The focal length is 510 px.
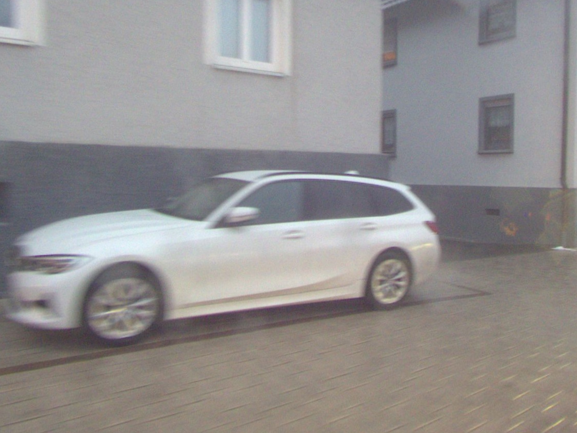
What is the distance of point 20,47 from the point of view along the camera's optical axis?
5.54m

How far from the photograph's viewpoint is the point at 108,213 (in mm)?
5010

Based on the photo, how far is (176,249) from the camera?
4.36 m

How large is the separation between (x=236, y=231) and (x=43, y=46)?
318 cm

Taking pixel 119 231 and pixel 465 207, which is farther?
pixel 465 207

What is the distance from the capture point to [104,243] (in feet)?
13.6

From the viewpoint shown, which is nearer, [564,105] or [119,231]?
[119,231]

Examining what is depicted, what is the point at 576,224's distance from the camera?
11500 millimetres

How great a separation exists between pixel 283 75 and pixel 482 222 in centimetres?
825

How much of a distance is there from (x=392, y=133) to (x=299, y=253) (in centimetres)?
1216

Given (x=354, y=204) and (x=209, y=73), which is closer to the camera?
(x=354, y=204)

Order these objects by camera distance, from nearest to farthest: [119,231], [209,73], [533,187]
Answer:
[119,231] < [209,73] < [533,187]

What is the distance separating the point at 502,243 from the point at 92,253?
413 inches

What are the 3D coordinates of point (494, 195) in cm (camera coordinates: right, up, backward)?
(528, 51, -1313)

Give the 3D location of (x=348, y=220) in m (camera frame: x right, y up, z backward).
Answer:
(0.62, -0.04, -5.33)

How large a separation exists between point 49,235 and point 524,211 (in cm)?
1149

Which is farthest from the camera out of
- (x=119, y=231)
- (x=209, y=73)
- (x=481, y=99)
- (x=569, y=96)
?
(x=481, y=99)

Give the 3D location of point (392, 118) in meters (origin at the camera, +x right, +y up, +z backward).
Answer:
(3.33, 3.01, -16.30)

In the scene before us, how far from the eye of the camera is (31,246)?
4.24 meters

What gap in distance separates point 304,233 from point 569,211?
896 cm

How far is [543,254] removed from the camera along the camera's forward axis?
995 cm

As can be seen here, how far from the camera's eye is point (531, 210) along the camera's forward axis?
1259 centimetres

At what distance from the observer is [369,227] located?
5.43 metres
